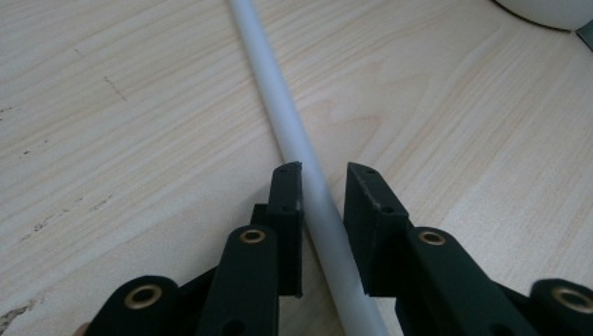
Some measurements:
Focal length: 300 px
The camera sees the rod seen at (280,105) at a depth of 13.2 centimetres.
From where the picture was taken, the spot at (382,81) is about 15.2 centimetres away.
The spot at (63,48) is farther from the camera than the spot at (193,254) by 4.3 centimetres.
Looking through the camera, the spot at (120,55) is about 14.8 centimetres away.
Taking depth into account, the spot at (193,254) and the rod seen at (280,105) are 6.9 centimetres apart.
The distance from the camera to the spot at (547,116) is 14.7 centimetres.
